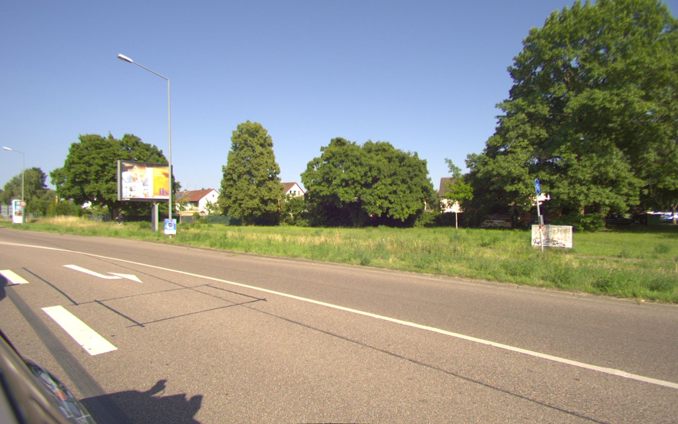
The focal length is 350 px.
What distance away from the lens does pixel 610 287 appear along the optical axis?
7.18 metres

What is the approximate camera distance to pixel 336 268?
10952mm

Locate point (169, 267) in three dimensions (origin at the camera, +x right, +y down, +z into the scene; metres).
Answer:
(-4.98, 1.66, 10.67)

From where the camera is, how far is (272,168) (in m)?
50.6

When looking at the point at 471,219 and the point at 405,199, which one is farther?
the point at 471,219

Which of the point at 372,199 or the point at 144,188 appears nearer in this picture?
the point at 144,188

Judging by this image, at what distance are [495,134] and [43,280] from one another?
3767cm

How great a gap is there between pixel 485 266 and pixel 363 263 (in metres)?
3.41

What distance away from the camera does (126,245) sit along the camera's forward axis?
64.9ft

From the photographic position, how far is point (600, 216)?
32261 millimetres

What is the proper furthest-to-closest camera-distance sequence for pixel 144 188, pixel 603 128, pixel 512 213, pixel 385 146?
pixel 512 213 → pixel 385 146 → pixel 603 128 → pixel 144 188

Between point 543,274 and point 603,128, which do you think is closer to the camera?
point 543,274

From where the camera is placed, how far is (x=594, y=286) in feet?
23.4

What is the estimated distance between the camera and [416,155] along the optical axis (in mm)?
40949

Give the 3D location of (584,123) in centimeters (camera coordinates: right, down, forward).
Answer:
(2077, -701, 2913)

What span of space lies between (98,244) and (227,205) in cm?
2912

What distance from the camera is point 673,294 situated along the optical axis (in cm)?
615

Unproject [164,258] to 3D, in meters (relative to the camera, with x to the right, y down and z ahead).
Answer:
(-6.35, 1.75, 13.20)

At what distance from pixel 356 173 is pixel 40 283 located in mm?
30161

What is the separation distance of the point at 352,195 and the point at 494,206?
53.2ft

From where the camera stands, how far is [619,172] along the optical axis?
26400 millimetres

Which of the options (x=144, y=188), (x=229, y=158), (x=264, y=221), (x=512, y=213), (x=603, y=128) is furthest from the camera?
(x=264, y=221)

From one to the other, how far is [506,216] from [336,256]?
38123 mm
